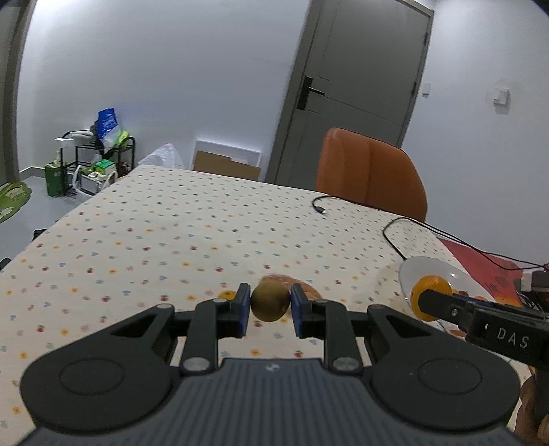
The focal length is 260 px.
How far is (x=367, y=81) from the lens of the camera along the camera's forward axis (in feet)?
4.722

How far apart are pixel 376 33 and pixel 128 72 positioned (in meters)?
1.761

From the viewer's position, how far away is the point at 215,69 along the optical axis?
1.411 meters

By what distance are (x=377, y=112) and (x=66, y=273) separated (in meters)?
1.852

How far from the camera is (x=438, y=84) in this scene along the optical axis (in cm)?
119.3

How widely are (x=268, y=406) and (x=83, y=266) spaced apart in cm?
26.2

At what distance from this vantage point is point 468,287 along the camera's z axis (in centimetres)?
30.5

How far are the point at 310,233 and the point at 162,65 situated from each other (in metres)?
1.699

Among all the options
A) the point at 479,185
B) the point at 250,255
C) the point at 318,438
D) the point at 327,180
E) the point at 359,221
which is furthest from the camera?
the point at 479,185

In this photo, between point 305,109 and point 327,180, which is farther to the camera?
point 305,109

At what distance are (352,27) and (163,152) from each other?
60.03 inches

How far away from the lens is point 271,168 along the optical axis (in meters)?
1.735

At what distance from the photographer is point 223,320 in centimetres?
9.8

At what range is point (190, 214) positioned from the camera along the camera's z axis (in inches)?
14.30

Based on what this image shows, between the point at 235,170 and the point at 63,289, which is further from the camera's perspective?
the point at 235,170

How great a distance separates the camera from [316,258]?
341mm

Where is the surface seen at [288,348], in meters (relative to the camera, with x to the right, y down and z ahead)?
(0.014, 0.102, 0.204)

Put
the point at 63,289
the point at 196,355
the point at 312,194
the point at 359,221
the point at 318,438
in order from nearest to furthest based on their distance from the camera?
1. the point at 318,438
2. the point at 196,355
3. the point at 63,289
4. the point at 359,221
5. the point at 312,194

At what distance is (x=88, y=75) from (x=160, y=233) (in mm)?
2044

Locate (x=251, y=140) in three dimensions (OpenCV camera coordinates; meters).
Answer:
(-0.141, -0.604, 1.657)

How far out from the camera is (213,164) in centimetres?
166.2

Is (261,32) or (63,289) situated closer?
(63,289)

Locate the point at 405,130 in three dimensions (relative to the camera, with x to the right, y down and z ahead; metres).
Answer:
(0.968, -0.719, 1.582)
